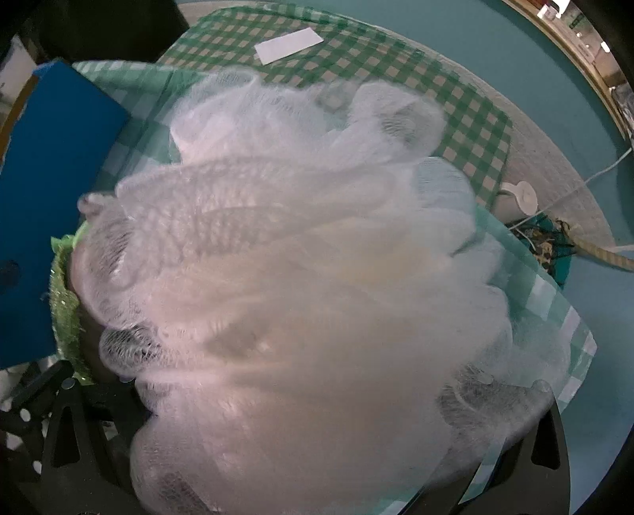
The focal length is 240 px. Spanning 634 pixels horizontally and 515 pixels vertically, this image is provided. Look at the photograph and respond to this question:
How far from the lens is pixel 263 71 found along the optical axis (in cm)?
51.9

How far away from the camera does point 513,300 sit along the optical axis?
14.9cm

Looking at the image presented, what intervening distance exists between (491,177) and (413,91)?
0.29 metres

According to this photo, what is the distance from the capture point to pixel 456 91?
46.0 centimetres

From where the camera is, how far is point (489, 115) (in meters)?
0.45

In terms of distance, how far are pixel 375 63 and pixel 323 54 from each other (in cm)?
14.1

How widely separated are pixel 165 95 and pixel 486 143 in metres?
0.68

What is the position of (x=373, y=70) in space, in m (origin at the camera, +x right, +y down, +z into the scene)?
(0.172, -0.487, 0.487)

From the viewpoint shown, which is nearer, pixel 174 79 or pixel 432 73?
pixel 174 79

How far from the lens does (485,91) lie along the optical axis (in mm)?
426

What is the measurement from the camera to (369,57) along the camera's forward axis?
48.2cm

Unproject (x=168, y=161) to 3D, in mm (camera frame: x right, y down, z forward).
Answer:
(-118, -81, 172)

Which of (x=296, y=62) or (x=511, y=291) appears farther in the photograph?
(x=296, y=62)

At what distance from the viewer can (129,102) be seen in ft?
0.58

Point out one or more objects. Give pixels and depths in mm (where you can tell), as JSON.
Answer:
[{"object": "darker green checked tablecloth", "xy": [396, 67], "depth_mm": 479}, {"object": "white paper slip", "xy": [289, 45]}, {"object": "big white mesh bath pouf", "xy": [300, 285]}]

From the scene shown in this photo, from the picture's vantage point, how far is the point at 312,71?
0.49 m

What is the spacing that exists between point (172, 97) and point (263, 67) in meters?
0.50

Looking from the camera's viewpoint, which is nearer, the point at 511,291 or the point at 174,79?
the point at 511,291
